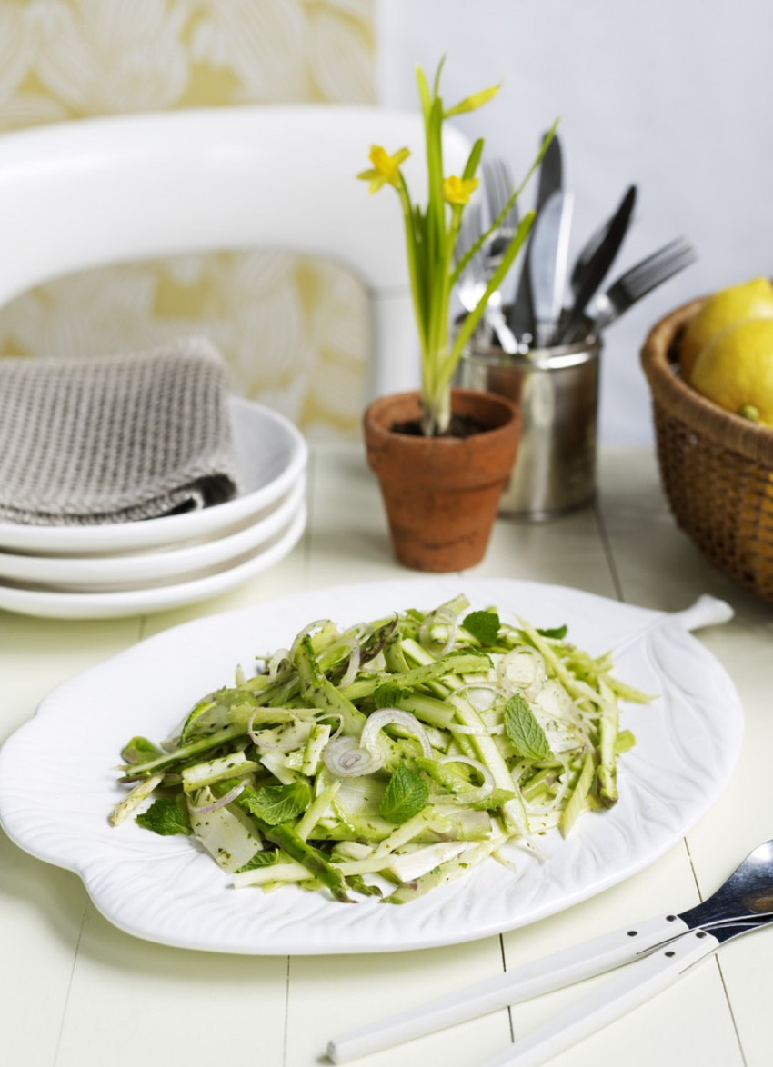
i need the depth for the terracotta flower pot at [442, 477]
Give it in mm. 1090 millimetres
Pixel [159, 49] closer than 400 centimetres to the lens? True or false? true
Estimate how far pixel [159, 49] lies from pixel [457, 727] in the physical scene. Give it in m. 0.787 metres
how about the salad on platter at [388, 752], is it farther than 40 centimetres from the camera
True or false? true
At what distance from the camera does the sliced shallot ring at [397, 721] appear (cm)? 88.6 centimetres
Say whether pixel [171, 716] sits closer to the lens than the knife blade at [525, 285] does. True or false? true
